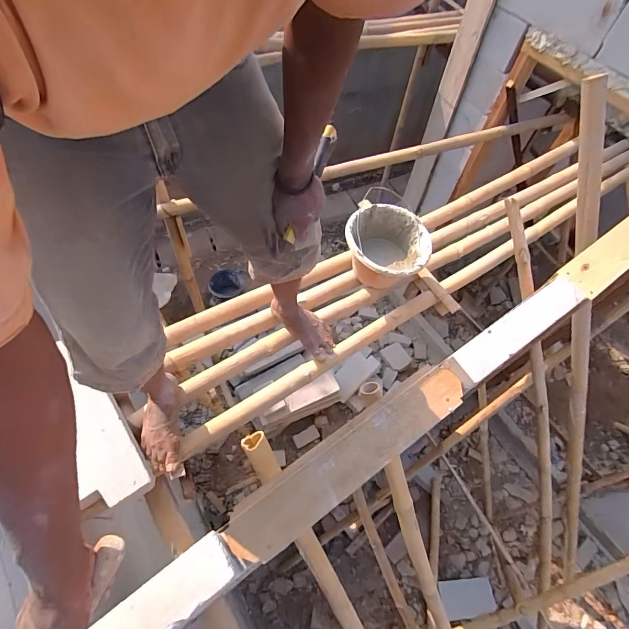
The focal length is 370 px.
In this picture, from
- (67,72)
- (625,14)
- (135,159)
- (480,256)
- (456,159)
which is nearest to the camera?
(67,72)

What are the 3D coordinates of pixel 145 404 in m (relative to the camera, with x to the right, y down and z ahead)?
(-0.448, 0.238, 0.979)

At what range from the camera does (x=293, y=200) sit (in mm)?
625

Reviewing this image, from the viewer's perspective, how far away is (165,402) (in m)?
0.912

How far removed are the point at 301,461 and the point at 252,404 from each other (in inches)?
13.57

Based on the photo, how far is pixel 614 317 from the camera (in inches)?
71.06

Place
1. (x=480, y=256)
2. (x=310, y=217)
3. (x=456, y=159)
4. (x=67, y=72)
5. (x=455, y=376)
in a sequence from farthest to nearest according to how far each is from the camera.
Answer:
1. (x=456, y=159)
2. (x=480, y=256)
3. (x=455, y=376)
4. (x=310, y=217)
5. (x=67, y=72)

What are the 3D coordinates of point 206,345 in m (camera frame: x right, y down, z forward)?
(-0.337, 0.097, 1.153)

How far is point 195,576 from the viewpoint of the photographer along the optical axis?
570mm

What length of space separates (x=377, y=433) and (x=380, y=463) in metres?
0.058

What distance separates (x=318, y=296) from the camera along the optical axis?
1.247 m

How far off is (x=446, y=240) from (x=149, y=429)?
1248 millimetres

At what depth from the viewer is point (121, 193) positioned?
1.638ft

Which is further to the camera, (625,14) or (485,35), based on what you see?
(485,35)

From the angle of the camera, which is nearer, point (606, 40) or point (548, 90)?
point (606, 40)

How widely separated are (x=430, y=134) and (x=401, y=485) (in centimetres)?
232.7

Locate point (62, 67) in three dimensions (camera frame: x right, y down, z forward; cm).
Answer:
(-13.8, -13.5, 20.3)

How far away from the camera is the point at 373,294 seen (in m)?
1.259

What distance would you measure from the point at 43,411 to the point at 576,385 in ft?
6.396

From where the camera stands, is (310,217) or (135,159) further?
(310,217)

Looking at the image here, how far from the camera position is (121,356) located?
1.908 ft

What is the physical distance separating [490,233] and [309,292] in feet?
2.607

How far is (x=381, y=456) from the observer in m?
0.735
